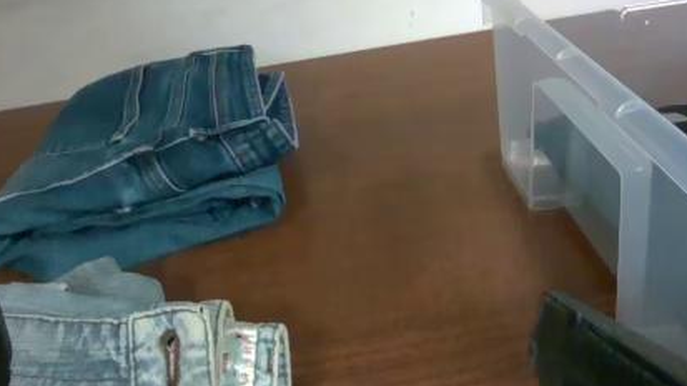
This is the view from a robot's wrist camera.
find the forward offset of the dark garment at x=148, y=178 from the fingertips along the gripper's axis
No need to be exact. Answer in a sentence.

Measured along the approach axis, the fingertips are short of the dark garment at x=148, y=178 by 0.25 metres.

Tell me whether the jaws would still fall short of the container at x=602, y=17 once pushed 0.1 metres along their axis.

yes

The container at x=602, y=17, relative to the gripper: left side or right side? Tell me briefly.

Measured against the claw, the container at x=602, y=17 lies right.

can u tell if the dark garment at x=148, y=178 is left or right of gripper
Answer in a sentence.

With respect to the fingers, the dark garment at x=148, y=178 is located on the left.

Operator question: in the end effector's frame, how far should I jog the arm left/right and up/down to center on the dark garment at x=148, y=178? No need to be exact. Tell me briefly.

Shift 0.09 metres left and 0.12 metres down.

